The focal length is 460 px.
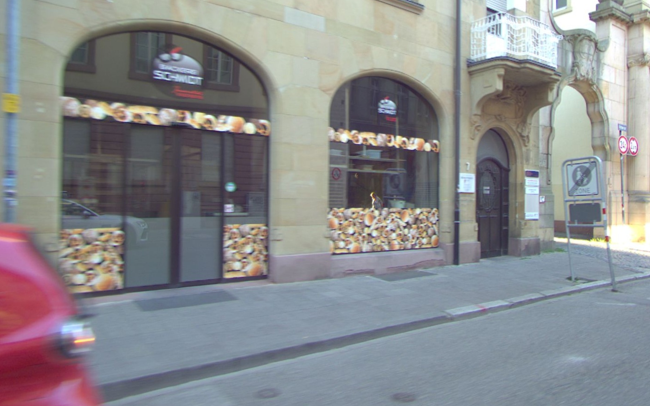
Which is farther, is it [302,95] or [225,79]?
[225,79]

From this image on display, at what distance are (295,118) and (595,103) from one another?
1154cm

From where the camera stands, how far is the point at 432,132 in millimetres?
9965

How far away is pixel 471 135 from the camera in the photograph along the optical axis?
10.2 m

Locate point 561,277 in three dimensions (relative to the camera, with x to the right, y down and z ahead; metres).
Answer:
(4.39, 1.32, 8.55)

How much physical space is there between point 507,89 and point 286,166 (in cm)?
650

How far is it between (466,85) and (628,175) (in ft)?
29.1

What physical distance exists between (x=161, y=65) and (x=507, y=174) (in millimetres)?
8573

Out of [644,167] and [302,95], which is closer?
[302,95]

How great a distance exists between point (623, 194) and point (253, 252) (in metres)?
13.7

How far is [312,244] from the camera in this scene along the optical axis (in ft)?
25.4

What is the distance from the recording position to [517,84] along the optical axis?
36.5 feet

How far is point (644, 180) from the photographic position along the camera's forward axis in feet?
50.8

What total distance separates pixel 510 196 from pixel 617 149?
19.5 feet

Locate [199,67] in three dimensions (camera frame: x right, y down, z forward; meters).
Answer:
(-1.85, -1.91, 6.66)

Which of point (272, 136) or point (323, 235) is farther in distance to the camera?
point (323, 235)

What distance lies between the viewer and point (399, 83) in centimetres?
885

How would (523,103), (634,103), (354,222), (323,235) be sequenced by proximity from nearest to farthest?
(323,235) → (354,222) → (523,103) → (634,103)

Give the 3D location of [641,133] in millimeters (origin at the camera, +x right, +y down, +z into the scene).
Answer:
(10469, -2224, 15130)

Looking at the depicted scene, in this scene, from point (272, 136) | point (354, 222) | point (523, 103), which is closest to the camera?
point (272, 136)

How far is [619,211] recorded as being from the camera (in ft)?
48.5

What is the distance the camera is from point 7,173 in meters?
5.08

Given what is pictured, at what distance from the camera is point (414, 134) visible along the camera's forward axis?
1031 cm
